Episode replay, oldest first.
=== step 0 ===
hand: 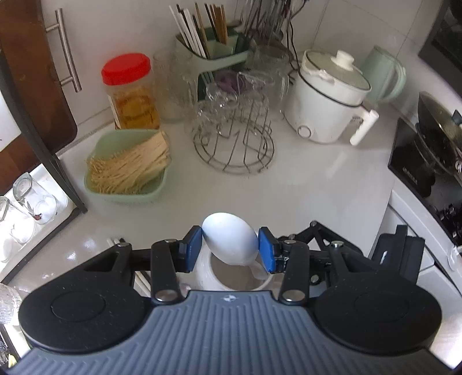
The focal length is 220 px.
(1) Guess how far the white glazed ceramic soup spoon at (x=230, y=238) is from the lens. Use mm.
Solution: 139
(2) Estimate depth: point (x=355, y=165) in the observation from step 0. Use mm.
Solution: 481
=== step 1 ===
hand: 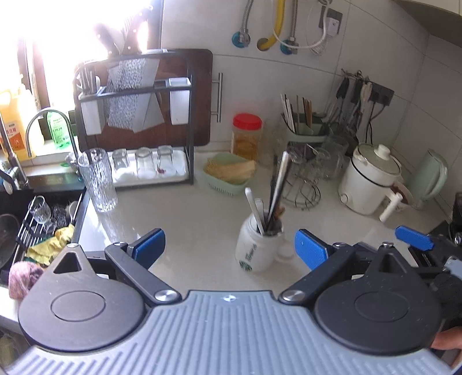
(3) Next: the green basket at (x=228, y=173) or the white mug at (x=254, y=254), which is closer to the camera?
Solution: white mug
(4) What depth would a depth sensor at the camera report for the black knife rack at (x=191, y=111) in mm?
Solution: 492
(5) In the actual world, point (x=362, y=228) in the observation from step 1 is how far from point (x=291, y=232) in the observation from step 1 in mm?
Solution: 251
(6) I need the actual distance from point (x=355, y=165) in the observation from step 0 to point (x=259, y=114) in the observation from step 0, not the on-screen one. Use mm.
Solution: 277
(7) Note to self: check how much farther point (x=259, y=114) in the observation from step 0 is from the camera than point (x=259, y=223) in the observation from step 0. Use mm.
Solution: 71
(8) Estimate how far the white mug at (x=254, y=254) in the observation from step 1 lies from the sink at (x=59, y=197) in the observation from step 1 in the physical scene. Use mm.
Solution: 632
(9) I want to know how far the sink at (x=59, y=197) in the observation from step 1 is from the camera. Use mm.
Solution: 545
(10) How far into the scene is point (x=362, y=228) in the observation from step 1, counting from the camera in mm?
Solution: 566
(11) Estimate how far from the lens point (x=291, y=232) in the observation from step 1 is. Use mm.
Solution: 538
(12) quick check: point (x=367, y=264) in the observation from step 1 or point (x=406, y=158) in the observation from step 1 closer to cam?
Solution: point (x=367, y=264) in the observation from step 1
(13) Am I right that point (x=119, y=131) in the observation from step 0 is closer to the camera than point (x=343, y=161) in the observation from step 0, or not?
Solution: Yes
